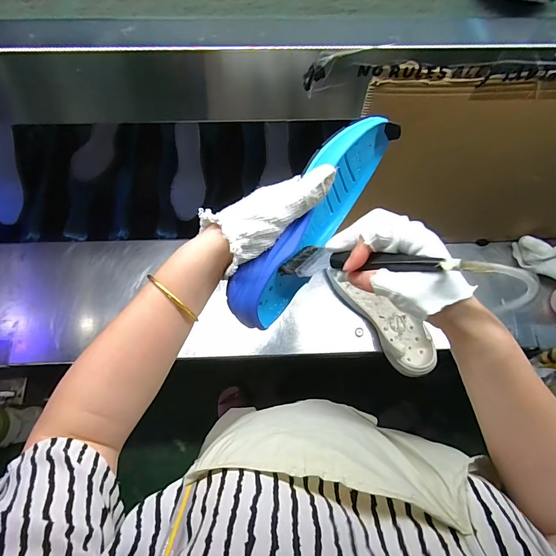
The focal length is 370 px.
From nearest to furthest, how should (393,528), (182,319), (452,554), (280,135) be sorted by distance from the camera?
1. (452,554)
2. (393,528)
3. (182,319)
4. (280,135)

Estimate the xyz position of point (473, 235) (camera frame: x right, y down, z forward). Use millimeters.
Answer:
(399, -86, 744)

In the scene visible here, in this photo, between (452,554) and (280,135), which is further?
(280,135)

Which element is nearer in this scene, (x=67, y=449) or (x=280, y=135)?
(x=67, y=449)

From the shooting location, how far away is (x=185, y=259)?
1.016 feet

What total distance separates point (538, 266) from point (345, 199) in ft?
1.726

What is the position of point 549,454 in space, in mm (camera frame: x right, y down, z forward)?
(213, 139, 286)

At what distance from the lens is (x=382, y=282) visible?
0.295 m

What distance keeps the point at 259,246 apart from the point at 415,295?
0.443 feet

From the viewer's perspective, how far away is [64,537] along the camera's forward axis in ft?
0.663

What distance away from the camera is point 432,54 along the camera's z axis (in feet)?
1.185

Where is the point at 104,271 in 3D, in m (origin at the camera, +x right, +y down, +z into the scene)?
(-0.344, -0.012, 0.723)

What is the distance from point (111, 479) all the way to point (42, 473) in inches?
1.84

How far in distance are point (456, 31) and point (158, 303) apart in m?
0.391

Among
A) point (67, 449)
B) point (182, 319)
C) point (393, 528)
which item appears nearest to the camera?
point (393, 528)

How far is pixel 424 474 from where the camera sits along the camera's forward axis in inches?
10.63

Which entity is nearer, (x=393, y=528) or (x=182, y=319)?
(x=393, y=528)

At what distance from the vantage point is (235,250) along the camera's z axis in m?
0.308

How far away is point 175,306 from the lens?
312 millimetres

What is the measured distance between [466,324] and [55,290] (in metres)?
0.720

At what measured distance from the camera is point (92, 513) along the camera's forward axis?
0.757 ft

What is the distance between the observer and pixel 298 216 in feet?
1.074

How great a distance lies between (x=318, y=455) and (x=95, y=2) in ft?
1.532
